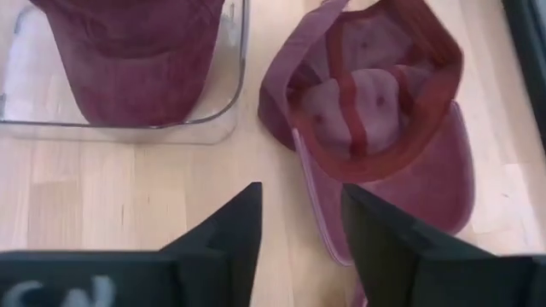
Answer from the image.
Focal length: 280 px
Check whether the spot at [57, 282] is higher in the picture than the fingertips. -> Nope.
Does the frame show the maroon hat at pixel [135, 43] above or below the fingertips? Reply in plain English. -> The maroon hat at pixel [135, 43] appears above the fingertips in the frame.
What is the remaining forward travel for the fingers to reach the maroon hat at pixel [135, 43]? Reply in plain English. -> Measured along the approach axis, the fingertips are short of the maroon hat at pixel [135, 43] by 12.2 cm.
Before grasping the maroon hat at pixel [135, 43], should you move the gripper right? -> nope
